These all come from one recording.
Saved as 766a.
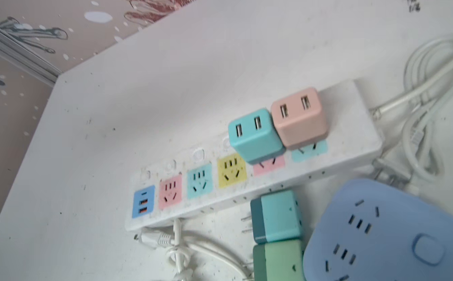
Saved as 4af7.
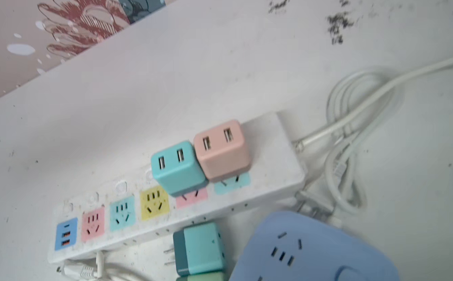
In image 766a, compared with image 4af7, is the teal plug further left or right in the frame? Right.
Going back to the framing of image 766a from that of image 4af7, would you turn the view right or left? Left.
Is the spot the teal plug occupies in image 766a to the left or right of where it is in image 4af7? Right.
